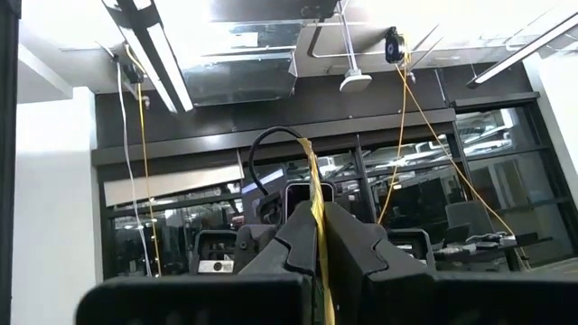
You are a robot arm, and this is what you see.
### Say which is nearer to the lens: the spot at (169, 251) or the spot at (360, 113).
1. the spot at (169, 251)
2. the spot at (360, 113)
1

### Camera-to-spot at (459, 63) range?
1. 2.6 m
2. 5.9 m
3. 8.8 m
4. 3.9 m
4

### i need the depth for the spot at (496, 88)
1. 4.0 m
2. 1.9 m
1

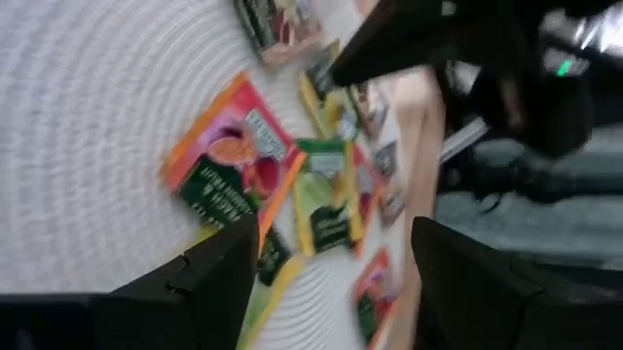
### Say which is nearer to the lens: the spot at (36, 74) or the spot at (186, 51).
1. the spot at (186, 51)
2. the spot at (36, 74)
2

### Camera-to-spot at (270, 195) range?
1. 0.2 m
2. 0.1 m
1

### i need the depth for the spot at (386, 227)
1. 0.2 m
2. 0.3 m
2

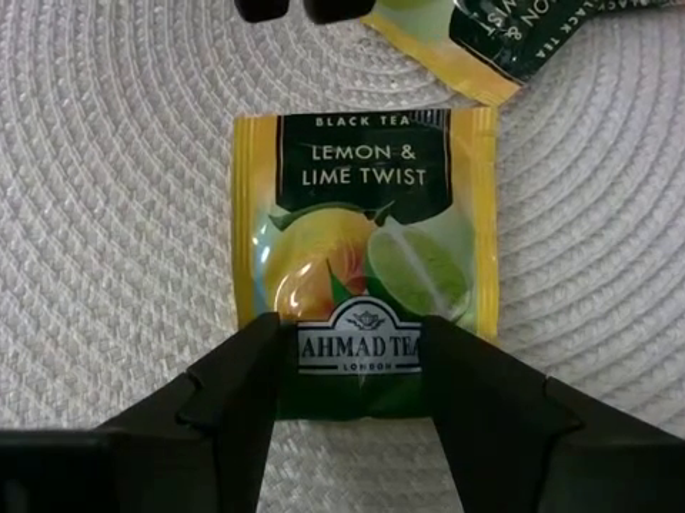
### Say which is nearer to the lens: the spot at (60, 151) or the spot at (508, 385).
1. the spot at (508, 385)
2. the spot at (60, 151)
1

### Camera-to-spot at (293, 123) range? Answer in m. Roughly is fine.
0.1 m

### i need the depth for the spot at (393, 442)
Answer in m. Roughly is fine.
0.1 m

